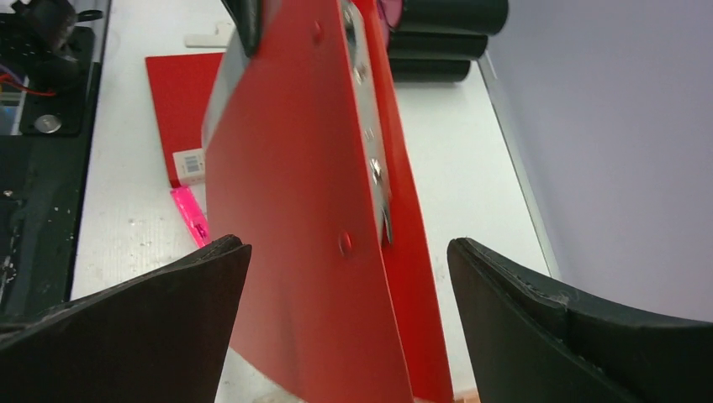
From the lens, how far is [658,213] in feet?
1.602

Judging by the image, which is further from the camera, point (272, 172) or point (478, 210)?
point (478, 210)

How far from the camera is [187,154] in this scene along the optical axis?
0.521 m

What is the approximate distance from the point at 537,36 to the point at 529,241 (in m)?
0.384

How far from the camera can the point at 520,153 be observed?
2.353 ft

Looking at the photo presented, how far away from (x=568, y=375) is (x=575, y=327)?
0.010 metres

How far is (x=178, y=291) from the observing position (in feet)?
0.300

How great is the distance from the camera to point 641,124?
1.662ft

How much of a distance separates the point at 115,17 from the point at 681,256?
919mm

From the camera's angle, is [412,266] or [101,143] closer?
[412,266]

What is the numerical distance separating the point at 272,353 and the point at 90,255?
1.228 ft

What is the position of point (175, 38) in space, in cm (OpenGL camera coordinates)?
(-30.6, 28.0, -62.0)

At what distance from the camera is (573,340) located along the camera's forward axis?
2.66 inches

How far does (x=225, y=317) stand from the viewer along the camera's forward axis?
124 millimetres

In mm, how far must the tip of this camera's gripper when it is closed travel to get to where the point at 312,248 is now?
19

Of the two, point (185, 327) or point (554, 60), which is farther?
point (554, 60)

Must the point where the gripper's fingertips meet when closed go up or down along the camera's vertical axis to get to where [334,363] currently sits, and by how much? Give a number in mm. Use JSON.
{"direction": "down", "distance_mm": 48}

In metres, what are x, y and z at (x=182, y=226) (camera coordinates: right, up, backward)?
(-0.235, -0.035, -0.500)

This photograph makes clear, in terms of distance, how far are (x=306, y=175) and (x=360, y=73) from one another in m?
0.052

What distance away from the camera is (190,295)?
0.320ft

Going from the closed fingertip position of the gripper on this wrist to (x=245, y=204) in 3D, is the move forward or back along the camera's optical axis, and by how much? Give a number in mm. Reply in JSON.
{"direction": "forward", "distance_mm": 105}

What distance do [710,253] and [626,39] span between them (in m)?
0.313

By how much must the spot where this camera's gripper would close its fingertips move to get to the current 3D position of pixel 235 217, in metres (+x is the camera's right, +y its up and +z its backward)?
(-0.089, 0.005, -0.132)

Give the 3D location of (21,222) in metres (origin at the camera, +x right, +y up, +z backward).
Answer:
(-0.415, -0.027, -0.449)

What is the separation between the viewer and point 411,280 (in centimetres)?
11.9

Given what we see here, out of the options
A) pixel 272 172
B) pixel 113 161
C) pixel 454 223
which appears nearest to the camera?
pixel 272 172

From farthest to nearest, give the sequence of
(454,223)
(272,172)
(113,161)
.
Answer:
(454,223) > (113,161) > (272,172)
